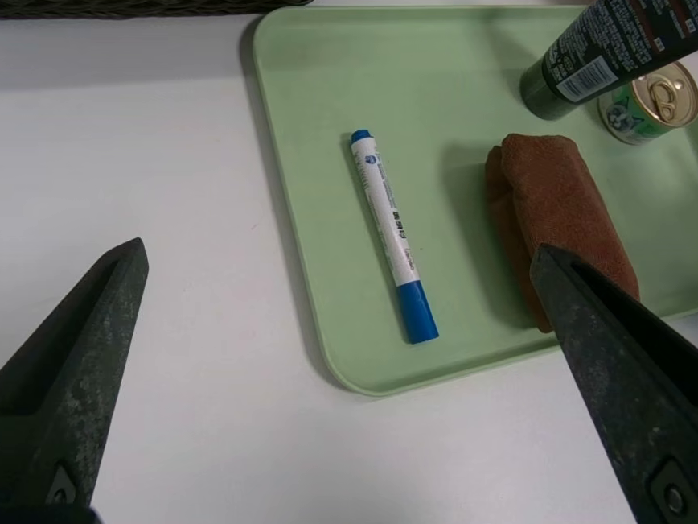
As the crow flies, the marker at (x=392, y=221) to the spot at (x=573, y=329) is 22.9cm.
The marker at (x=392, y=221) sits 33.6cm from the camera.
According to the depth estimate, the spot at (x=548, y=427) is 35.8cm from the camera.
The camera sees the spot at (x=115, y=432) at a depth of 26.3cm.
